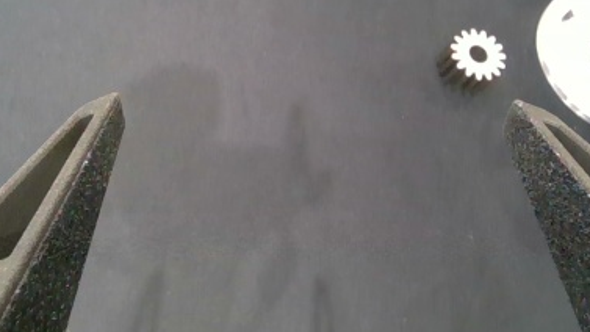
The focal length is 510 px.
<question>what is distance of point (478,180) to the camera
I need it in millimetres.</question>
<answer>372mm</answer>
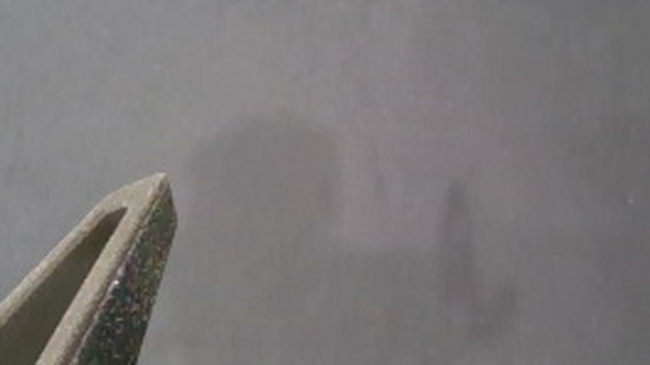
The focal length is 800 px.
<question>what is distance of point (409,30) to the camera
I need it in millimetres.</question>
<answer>389mm</answer>
